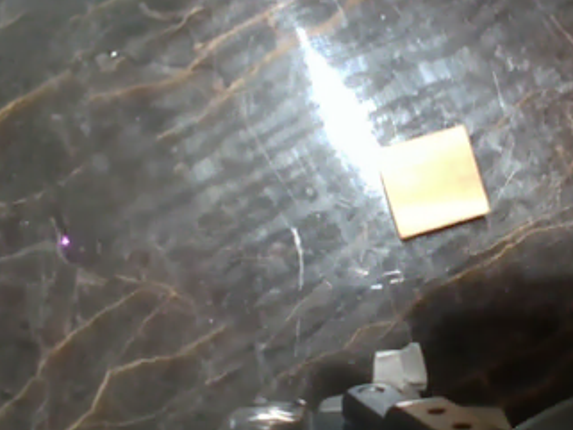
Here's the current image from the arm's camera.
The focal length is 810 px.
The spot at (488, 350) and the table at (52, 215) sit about 6.4 inches from each other.
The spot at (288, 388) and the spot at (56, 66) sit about 5.6 inches from each other.
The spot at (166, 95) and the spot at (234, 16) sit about 1.5 inches from each other.
